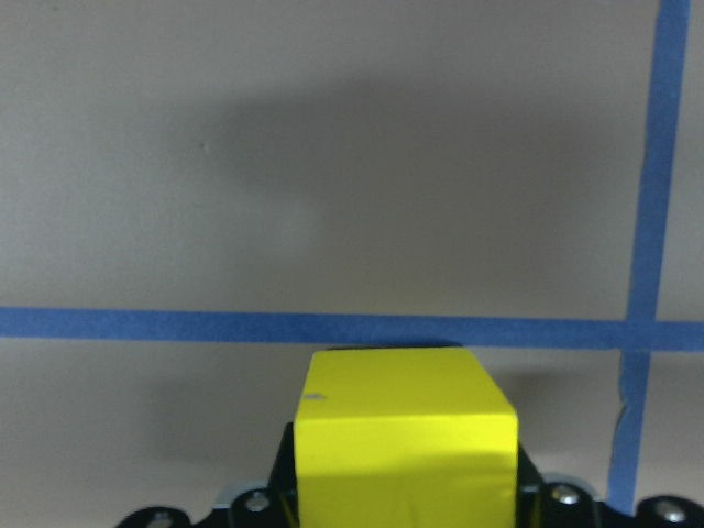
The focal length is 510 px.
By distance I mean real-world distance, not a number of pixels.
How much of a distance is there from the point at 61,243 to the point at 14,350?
39 millimetres

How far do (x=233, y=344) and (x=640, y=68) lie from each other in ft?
0.51

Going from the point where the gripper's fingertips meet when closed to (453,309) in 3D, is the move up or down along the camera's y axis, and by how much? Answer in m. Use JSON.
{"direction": "up", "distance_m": 0.043}

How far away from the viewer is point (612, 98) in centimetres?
15.5

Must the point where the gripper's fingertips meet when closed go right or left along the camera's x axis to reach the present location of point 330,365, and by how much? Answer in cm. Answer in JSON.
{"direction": "left", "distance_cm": 1.9}

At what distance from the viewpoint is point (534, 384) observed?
17.1 centimetres

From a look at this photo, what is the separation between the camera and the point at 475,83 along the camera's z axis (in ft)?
0.50

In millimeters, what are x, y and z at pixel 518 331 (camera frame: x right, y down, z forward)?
(53, 23, 168)

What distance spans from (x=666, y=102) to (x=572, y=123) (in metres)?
0.03

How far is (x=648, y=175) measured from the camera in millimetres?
162

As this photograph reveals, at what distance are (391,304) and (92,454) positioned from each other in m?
0.11

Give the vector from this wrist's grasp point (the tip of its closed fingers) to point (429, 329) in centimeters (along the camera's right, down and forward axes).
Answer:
(1.2, -3.7, 0.7)

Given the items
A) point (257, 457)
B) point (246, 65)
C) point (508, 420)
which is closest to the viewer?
point (508, 420)

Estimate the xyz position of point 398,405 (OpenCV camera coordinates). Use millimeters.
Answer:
(10, 33, 118)

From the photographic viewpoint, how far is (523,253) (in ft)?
0.53

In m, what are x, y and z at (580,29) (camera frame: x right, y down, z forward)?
(0.067, -0.070, 0.152)

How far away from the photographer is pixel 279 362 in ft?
0.55

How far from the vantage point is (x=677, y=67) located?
0.510ft

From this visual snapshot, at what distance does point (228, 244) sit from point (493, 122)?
0.09 metres

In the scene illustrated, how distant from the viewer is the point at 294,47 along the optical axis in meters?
0.15

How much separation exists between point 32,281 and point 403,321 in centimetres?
12.0

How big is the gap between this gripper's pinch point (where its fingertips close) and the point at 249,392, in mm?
51

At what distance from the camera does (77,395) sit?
169 millimetres

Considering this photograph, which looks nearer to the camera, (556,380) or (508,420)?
(508,420)

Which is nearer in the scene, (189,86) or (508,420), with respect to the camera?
(508,420)

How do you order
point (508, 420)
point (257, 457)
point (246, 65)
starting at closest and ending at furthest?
point (508, 420) → point (246, 65) → point (257, 457)

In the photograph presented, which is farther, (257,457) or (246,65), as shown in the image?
(257,457)
